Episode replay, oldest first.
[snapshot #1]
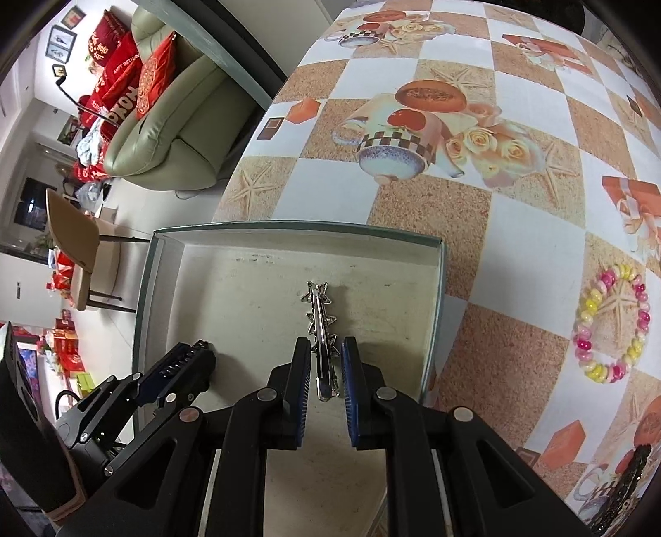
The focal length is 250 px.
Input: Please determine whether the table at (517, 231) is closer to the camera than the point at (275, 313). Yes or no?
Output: yes
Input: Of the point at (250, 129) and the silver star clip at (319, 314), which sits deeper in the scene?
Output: the point at (250, 129)
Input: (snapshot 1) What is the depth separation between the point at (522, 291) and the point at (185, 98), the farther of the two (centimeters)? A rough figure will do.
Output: 43 centimetres
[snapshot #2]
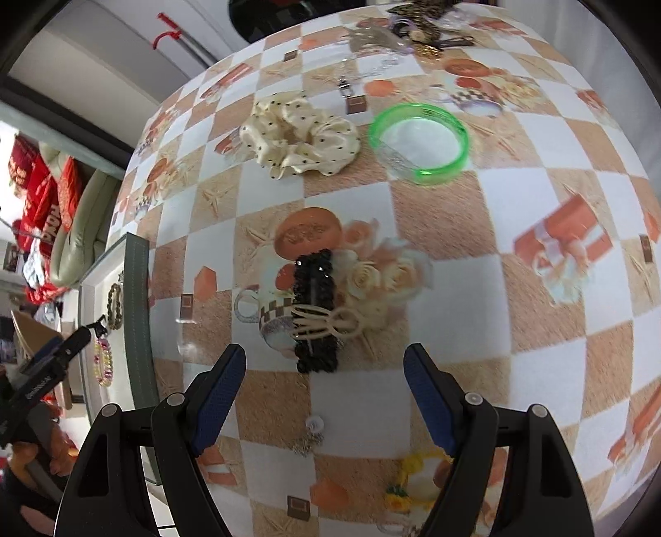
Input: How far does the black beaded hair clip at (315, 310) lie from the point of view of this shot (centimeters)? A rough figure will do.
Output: 15 centimetres
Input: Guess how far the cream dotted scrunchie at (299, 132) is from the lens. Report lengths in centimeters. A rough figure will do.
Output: 17 centimetres
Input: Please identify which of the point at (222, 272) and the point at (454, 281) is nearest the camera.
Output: the point at (454, 281)
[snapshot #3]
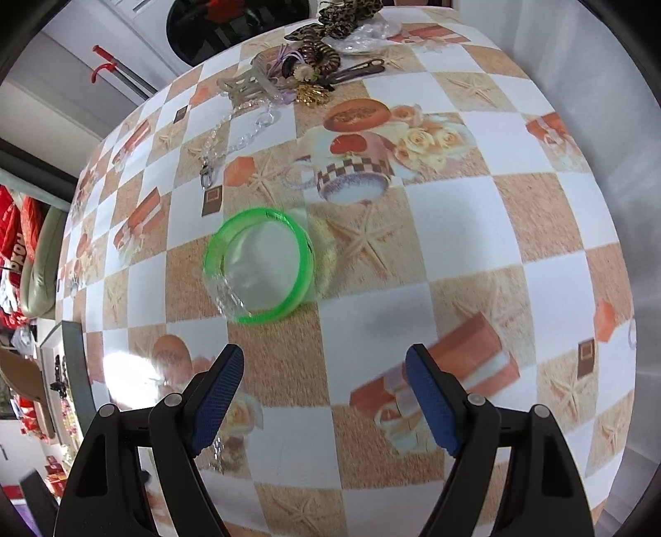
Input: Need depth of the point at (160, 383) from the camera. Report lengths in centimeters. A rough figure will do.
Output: 17 centimetres
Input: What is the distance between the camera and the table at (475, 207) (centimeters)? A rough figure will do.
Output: 14 centimetres
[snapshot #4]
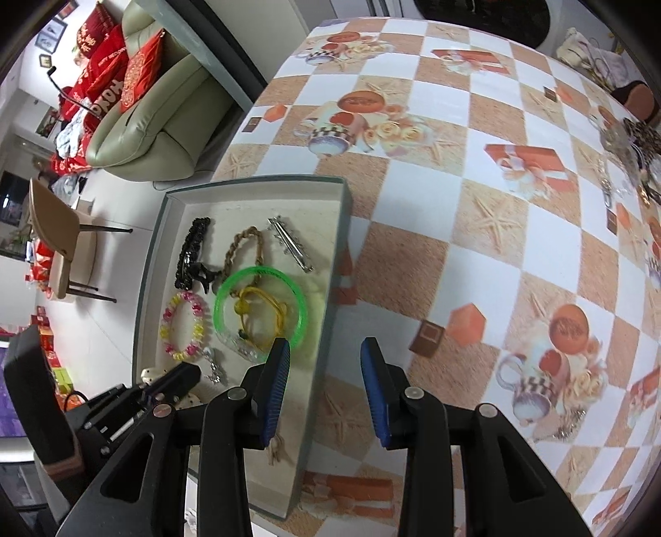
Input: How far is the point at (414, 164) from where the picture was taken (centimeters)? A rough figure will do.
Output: 20 centimetres
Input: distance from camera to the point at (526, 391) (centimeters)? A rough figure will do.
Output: 14 centimetres
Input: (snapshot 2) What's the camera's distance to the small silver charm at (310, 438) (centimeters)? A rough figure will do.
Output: 15 centimetres
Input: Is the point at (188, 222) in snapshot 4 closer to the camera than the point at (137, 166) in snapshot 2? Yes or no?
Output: yes
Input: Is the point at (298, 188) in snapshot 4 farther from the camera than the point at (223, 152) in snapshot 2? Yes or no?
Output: no
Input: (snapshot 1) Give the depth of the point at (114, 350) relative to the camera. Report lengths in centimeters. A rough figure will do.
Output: 139 centimetres
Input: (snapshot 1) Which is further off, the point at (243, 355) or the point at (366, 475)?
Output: the point at (243, 355)
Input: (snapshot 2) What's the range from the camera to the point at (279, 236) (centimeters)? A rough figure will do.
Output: 19 centimetres
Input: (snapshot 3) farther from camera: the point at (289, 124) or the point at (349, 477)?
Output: the point at (289, 124)
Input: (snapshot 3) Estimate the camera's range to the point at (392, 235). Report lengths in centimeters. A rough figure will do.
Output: 15 centimetres
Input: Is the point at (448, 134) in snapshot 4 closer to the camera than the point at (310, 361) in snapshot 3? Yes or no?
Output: no
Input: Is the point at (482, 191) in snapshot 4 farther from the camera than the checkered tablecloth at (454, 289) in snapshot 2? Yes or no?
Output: yes
